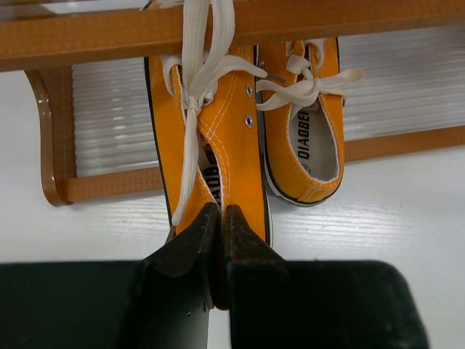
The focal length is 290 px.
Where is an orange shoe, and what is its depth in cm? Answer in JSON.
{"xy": [202, 102], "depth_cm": 14.0}
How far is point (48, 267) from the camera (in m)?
0.034
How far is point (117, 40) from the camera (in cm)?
13.0
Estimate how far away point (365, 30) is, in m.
0.145
